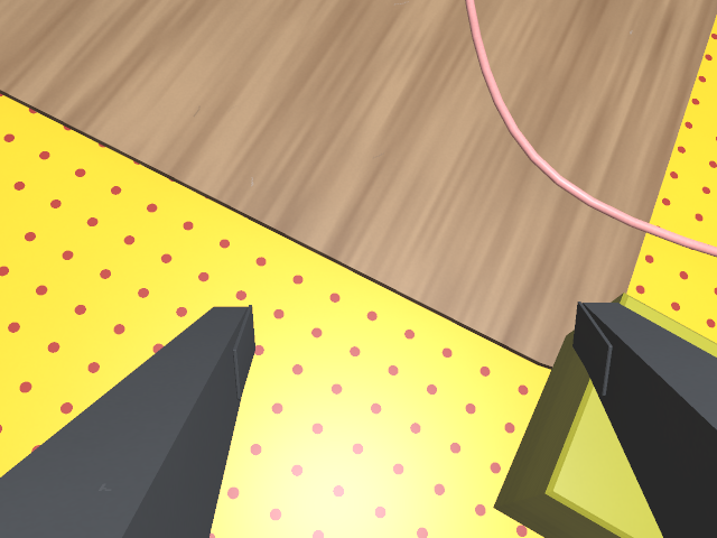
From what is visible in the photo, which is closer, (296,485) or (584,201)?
(296,485)

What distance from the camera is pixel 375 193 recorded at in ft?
0.688

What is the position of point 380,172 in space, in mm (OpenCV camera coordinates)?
(7, -30, 213)

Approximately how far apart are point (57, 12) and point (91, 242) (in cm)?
8.1

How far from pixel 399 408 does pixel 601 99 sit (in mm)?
132

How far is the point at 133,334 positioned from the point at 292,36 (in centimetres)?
11.2

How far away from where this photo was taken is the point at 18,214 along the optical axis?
192 mm

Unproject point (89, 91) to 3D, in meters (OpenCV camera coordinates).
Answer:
(-0.082, -0.054, 0.209)

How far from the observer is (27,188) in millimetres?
196

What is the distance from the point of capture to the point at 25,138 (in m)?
0.202

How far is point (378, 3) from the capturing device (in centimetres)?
24.1

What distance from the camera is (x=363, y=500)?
17.5 cm

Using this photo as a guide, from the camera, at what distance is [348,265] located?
19.9 cm

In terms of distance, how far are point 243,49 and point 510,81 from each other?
9.0 centimetres

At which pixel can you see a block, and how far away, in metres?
(580,455), 0.149 metres

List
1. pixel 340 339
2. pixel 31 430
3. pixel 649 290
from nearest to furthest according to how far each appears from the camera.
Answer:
1. pixel 31 430
2. pixel 340 339
3. pixel 649 290

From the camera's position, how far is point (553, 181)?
220 millimetres

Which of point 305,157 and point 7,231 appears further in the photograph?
point 305,157
